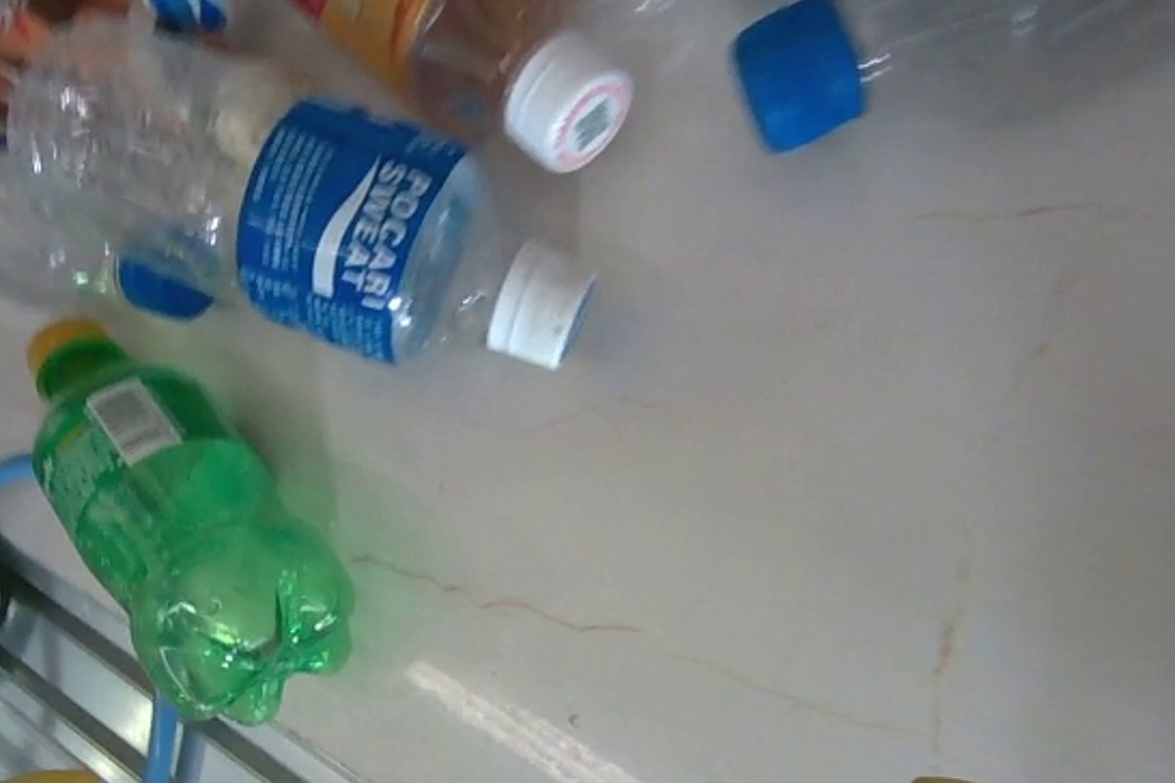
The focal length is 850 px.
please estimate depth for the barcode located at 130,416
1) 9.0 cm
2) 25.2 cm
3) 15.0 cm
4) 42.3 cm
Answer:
2
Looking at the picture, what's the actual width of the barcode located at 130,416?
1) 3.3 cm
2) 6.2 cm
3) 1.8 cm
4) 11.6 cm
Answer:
3
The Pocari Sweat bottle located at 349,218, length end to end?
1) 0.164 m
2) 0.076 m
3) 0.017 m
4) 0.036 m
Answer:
1
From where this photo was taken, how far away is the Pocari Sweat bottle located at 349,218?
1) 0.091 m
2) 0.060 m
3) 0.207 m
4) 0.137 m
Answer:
3
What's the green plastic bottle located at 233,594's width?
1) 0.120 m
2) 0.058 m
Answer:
2
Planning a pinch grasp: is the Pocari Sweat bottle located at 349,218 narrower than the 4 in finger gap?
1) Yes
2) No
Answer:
1
